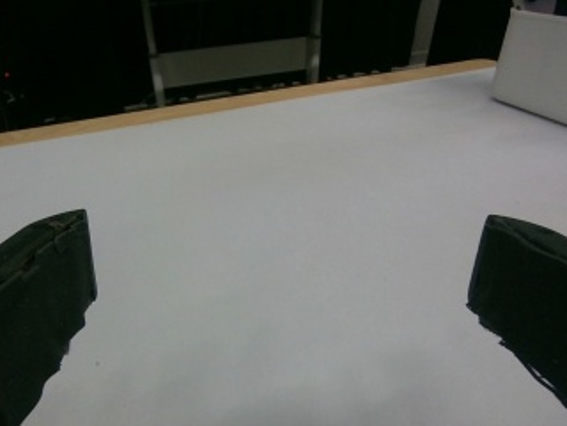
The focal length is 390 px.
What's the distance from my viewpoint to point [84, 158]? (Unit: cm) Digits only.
34
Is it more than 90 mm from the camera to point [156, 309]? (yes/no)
Yes
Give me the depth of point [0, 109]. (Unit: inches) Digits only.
45
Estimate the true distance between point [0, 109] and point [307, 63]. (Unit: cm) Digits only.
132
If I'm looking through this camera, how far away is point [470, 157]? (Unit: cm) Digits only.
36
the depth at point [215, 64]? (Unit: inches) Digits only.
68
